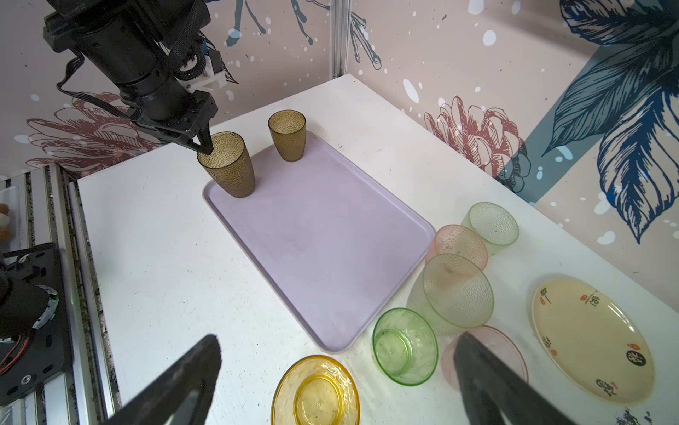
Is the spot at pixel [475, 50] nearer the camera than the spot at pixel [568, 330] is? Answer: no
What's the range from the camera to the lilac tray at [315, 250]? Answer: 0.408 metres
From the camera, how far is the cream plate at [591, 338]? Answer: 0.347 metres
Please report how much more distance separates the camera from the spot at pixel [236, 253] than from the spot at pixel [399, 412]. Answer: 0.103 metres
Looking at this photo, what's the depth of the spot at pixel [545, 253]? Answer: 0.423 metres
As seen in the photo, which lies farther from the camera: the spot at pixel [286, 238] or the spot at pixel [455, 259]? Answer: the spot at pixel [286, 238]
